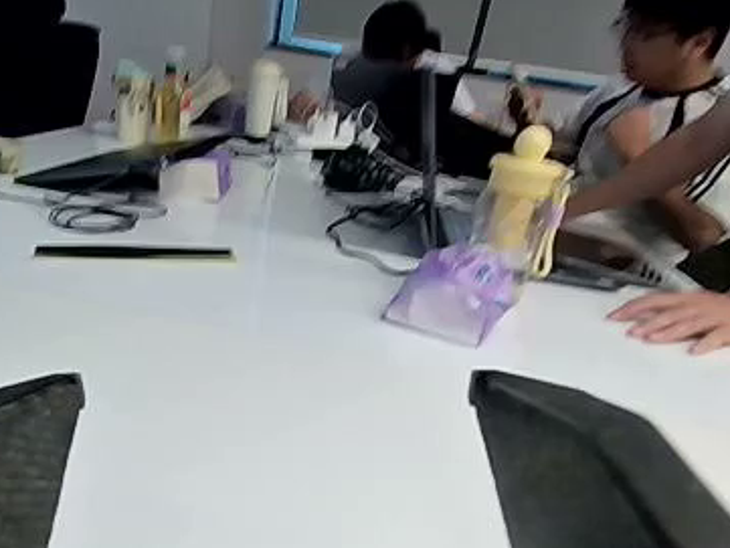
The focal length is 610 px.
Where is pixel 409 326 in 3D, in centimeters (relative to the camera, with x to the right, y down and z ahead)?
(4.2, 5.2, 60.2)

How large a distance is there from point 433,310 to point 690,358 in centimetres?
28.2

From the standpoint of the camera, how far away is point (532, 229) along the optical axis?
655 millimetres

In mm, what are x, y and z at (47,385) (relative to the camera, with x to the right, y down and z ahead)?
(-47, 16, 85)

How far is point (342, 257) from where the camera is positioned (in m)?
0.755

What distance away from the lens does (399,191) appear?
3.660ft

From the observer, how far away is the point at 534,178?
63.7 cm

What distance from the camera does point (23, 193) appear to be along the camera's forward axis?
29.84 inches

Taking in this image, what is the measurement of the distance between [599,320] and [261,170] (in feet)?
2.107

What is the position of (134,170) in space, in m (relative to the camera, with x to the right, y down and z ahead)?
(-0.333, -0.148, 0.880)

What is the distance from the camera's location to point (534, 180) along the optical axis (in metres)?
0.637

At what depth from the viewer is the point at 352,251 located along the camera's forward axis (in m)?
0.784

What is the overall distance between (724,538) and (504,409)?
0.035 meters

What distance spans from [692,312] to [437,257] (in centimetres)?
32.6

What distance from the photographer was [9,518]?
0.227 feet

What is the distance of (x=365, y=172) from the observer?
1.073 meters

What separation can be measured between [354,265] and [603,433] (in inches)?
26.40
